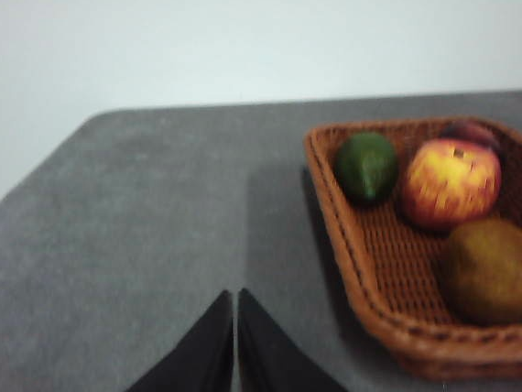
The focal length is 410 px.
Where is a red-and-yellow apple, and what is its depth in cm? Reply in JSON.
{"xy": [450, 181], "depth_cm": 30.7}
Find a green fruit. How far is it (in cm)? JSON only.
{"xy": [366, 166], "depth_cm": 36.1}
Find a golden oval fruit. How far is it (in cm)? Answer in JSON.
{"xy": [486, 271], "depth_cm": 24.2}
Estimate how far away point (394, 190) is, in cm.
39.5
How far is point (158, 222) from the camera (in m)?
0.403
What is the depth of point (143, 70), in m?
0.687
